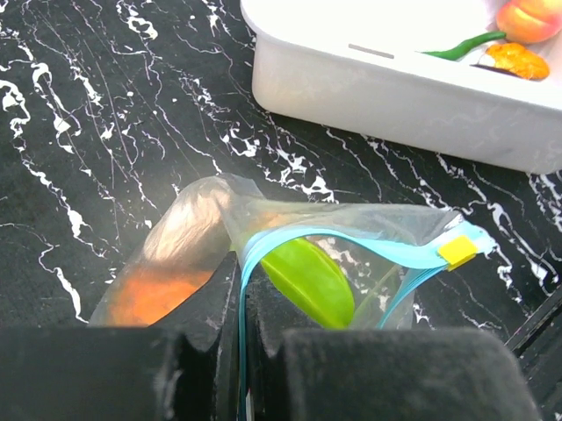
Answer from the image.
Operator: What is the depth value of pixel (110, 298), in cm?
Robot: 32.6 centimetres
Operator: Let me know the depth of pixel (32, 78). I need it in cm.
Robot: 38.6 centimetres
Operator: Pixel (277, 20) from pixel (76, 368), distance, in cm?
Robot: 30.4 centimetres
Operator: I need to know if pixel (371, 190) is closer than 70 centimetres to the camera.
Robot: yep
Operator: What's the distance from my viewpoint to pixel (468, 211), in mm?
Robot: 442 millimetres
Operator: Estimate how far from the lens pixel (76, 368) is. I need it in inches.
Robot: 1.2 inches
